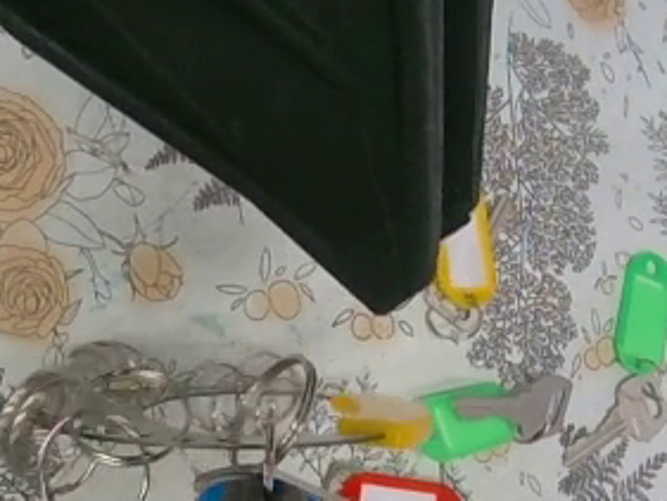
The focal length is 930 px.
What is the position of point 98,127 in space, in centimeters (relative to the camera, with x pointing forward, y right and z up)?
(28.6, -7.2, 3.7)

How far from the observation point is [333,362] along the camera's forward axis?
1.003ft

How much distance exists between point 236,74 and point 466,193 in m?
0.045

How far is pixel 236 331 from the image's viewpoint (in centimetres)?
29.3

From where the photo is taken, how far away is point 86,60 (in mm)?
127

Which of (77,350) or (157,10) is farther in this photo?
(77,350)

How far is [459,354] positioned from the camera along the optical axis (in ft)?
1.071

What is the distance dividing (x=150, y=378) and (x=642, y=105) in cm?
22.5

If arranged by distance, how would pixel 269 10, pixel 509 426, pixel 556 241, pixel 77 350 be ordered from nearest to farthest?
pixel 269 10 → pixel 77 350 → pixel 509 426 → pixel 556 241

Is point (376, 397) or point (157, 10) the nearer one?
point (157, 10)

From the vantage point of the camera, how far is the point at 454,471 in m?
0.317

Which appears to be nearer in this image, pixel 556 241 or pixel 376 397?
pixel 376 397

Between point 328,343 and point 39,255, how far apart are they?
96 mm

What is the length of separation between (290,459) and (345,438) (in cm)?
2.0

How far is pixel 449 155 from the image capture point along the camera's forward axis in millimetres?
146

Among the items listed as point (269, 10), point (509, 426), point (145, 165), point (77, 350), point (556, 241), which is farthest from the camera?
point (556, 241)

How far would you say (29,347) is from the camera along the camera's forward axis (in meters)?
0.264

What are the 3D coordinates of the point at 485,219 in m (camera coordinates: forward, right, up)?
(0.334, 0.053, 0.010)

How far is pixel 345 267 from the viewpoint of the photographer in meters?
0.138

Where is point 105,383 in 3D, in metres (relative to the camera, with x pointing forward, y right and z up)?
(0.272, -0.068, -0.040)

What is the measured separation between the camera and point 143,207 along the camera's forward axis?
0.287 metres

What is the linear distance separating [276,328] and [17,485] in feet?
0.308

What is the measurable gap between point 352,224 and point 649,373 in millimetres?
268
